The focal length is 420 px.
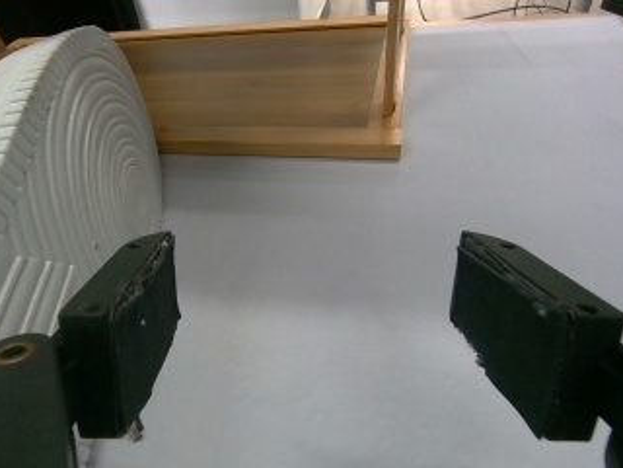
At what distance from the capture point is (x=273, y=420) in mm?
153

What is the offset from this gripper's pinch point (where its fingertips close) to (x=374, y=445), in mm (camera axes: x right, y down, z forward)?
(22, 66, 33)

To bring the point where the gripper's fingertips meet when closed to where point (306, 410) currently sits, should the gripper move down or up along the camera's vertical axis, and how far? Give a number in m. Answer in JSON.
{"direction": "down", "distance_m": 0.058}

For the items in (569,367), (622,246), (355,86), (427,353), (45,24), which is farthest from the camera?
(45,24)

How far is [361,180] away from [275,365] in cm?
12.2

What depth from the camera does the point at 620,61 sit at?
321mm

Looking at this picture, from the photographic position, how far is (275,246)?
0.215m

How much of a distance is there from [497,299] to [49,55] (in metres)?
0.156

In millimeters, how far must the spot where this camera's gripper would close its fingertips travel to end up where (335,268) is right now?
91

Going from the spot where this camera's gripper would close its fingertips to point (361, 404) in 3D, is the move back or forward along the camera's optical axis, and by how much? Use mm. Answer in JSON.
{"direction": "forward", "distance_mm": 43}

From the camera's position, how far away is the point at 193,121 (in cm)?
30.5

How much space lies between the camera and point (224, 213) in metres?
0.236

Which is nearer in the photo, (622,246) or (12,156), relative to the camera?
(12,156)

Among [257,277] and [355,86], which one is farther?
[355,86]

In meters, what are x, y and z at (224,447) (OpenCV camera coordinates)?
(-0.031, 0.076, 0.148)

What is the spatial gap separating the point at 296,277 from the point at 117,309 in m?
0.137

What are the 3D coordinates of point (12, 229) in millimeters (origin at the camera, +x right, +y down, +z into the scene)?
(-84, -1, 112)

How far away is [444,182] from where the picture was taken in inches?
9.44

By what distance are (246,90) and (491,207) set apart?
207 millimetres

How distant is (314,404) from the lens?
0.515 feet

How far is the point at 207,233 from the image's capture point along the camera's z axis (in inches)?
8.89

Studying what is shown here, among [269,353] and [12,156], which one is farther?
[269,353]

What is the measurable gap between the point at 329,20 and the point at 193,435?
39.7cm

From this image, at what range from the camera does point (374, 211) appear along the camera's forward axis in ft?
0.746

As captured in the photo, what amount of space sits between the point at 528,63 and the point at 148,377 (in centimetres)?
35.5

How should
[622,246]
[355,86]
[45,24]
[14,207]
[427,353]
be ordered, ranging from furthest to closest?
[45,24], [355,86], [622,246], [427,353], [14,207]

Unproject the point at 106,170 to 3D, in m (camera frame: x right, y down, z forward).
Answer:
(-0.085, -0.026, 0.169)
